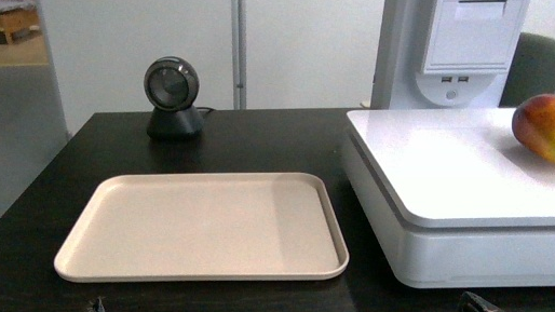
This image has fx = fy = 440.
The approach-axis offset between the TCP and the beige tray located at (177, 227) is 353 millimeters.
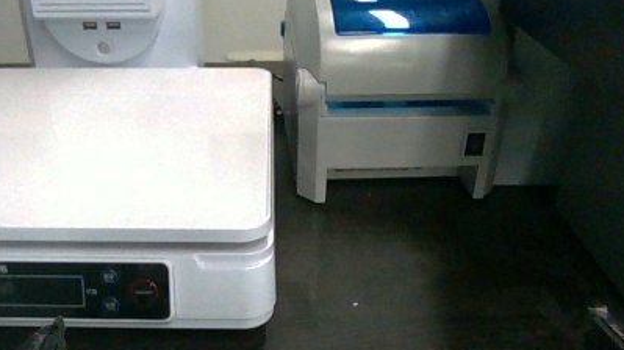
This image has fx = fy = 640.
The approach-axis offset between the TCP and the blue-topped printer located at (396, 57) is 404 millimeters.
